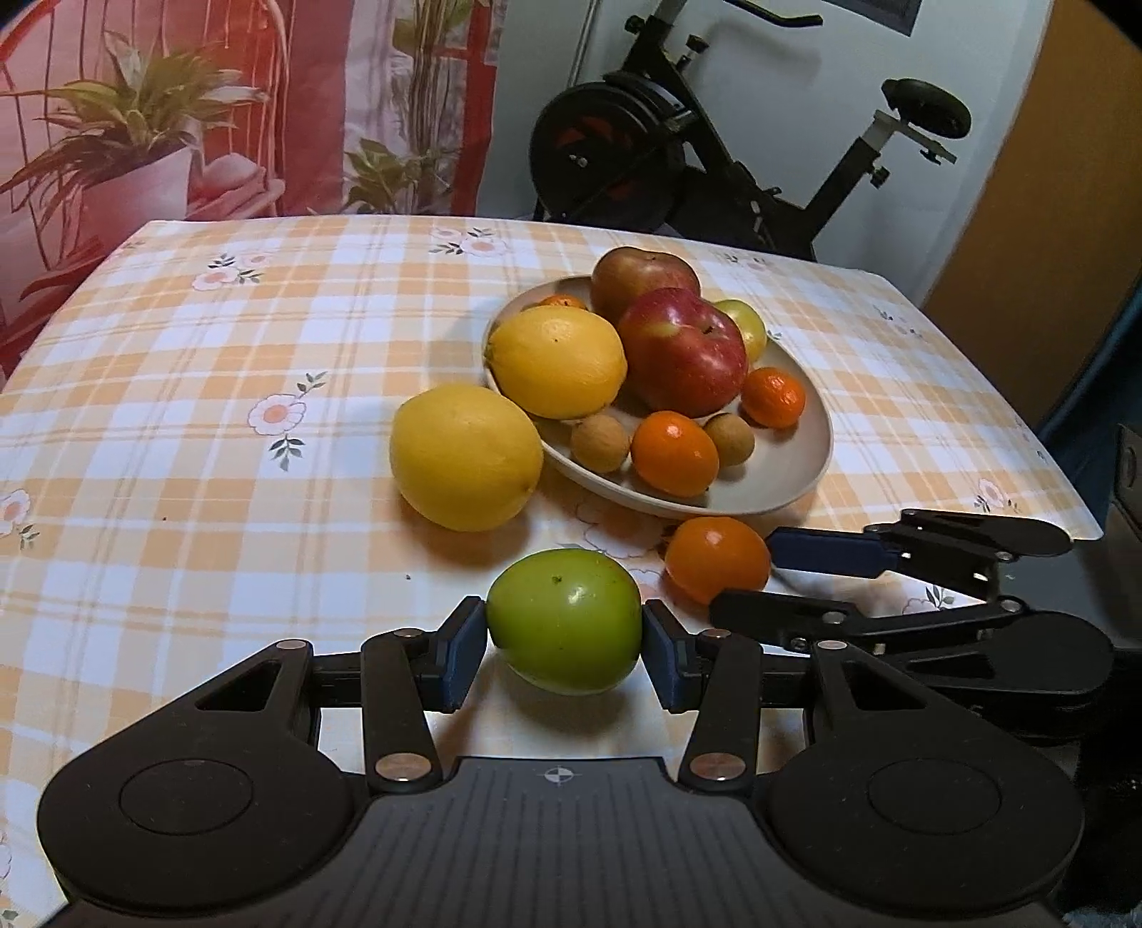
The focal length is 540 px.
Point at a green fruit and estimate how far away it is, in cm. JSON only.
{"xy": [564, 619], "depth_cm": 13.3}
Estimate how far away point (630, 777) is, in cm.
6.1
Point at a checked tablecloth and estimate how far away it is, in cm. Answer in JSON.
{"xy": [179, 372], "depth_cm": 24.7}
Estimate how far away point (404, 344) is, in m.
0.293
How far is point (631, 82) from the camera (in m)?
1.037
